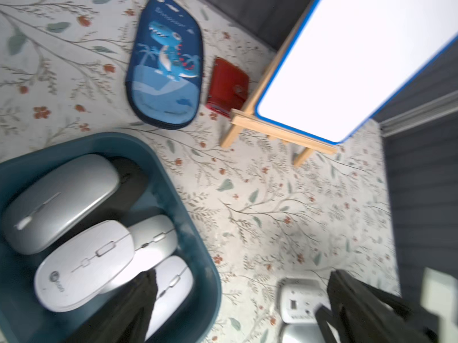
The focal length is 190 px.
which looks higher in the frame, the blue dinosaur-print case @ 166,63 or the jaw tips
The blue dinosaur-print case @ 166,63

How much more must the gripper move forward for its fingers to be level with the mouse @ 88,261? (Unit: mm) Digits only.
70

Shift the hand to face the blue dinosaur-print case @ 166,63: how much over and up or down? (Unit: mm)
left: 113; up: 93

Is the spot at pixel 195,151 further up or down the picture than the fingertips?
Up

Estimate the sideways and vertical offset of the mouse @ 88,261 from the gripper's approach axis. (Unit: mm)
left: 150; down: 73

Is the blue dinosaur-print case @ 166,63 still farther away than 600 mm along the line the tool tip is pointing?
No

